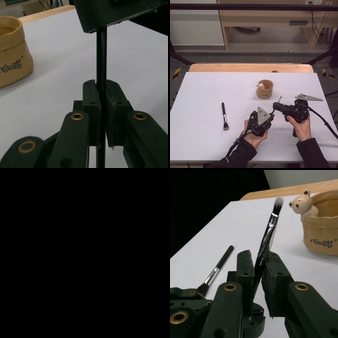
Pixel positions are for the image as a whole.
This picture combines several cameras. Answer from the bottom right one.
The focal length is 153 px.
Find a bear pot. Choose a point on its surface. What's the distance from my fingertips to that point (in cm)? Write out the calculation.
Where the fingertips would meet: pixel (255, 262), depth ≈ 11.2 cm
Bear pot: pixel (336, 222), depth ≈ 18.9 cm
Forward = object depth − fingertip depth = 18.9 − 11.2 = 7.7 cm
Right of the fingertips ≈ 10.8 cm
Down from the fingertips ≈ -4.5 cm
Straight-line distance = √(forward² + right² + down²) = √(7.7² + 10.8² + (-4.5)²) = 14.0 cm
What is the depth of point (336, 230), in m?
0.197
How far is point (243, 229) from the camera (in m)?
0.438
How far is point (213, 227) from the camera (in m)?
0.560
